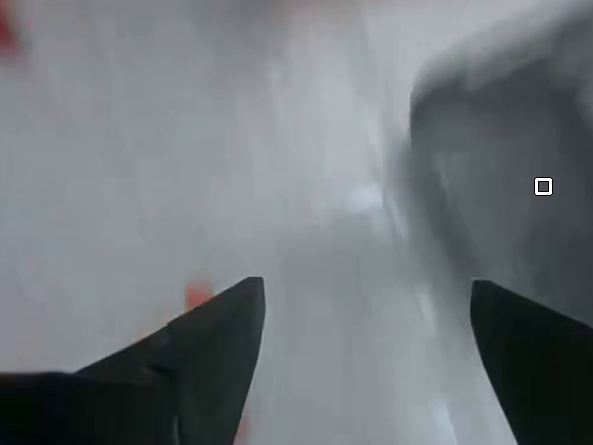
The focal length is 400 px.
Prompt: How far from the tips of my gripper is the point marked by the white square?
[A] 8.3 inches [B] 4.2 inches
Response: A

